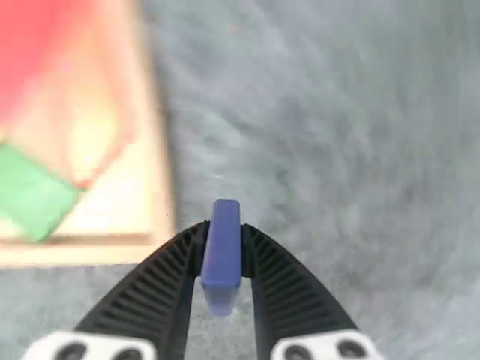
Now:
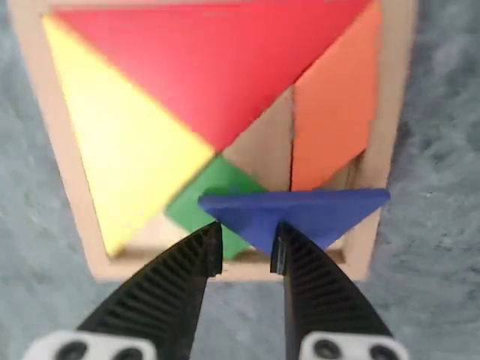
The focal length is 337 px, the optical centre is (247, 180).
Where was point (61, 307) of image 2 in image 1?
out of view
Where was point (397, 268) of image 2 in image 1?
hidden
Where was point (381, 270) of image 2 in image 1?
hidden
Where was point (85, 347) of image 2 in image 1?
on the gripper
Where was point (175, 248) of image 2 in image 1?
on the gripper
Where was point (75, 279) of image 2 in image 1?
out of view
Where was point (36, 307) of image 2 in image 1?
out of view
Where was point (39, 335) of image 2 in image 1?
out of view
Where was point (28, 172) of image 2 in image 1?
out of view
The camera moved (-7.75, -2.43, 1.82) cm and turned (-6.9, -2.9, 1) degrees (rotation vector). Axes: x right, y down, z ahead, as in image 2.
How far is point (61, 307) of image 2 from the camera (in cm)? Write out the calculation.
Same point in image 1: out of view, so can't triangulate
Depth: about 16.6 cm
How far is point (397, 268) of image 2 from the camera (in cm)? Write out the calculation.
Same point in image 1: hidden, so can't triangulate
Depth: about 14.9 cm
